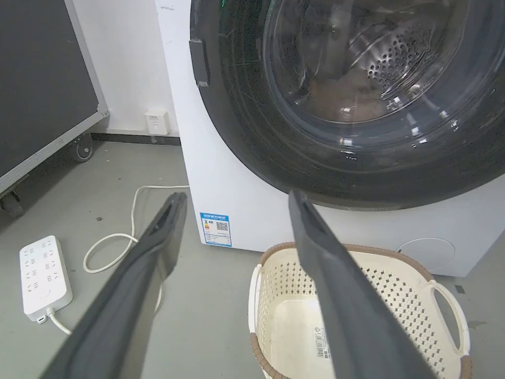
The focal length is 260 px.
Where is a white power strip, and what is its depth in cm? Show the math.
Pixel: (44, 280)
Opposite edges: (21, 285), (67, 274)
Size in the image = sqrt((67 - 21)**2 + (285 - 274)**2) = 47 px
Physical size ~ 11.3 cm
Depth = focal length * physical size / size in the image = 260 * 11.3 / 47 = 62.5 cm
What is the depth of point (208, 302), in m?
0.573
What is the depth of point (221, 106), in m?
0.397
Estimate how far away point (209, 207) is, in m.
0.580
